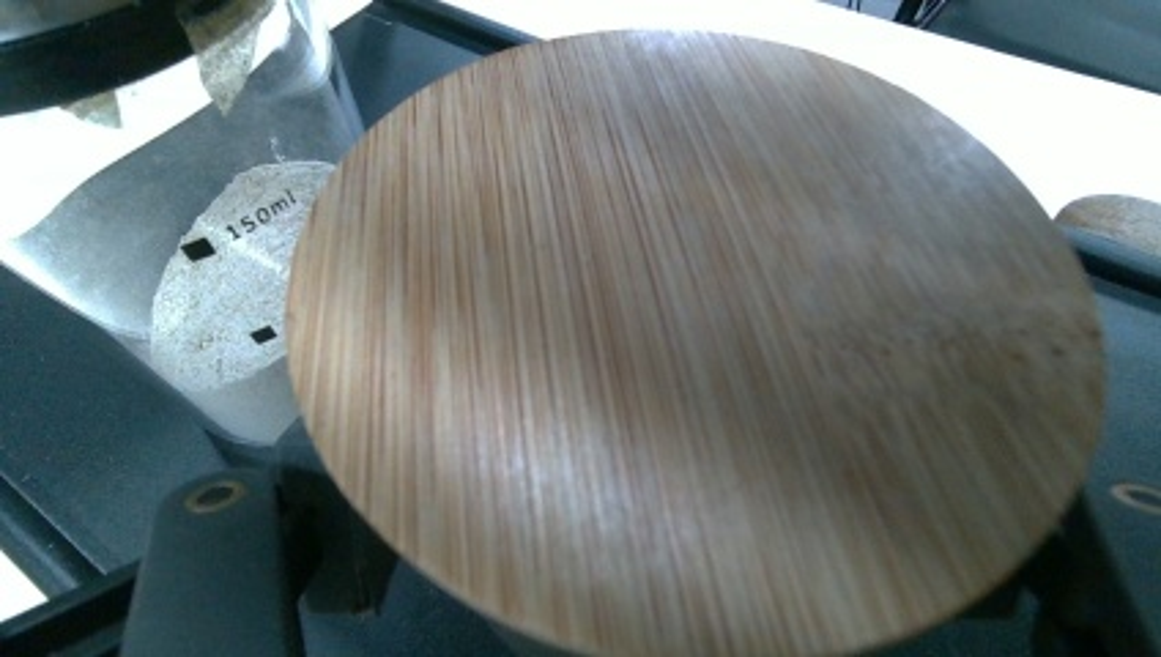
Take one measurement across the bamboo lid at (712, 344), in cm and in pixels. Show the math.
Actual size ≈ 5.8 cm
Edges: (288, 344), (1102, 344)
Apparent size = 1102 - 288 = 814 px
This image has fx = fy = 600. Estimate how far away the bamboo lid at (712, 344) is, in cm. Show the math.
Depth = focal length · actual size / apparent size = 600 · 5.8 / 814 = 4.3 cm
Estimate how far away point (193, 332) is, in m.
0.096
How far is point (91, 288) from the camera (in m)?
0.087
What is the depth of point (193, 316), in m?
0.093
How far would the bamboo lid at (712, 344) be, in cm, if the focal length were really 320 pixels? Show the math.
Depth = focal length · actual size / apparent size = 320 · 5.8 / 814 = 2.3 cm
